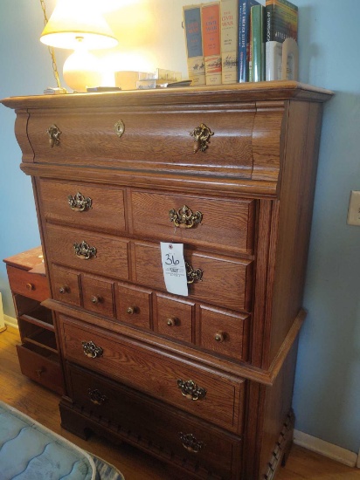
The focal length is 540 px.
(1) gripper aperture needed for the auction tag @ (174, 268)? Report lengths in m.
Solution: ~0.07m
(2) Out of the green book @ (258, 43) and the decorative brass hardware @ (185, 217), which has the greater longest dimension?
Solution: The green book
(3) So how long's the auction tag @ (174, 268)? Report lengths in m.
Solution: ~0.16m
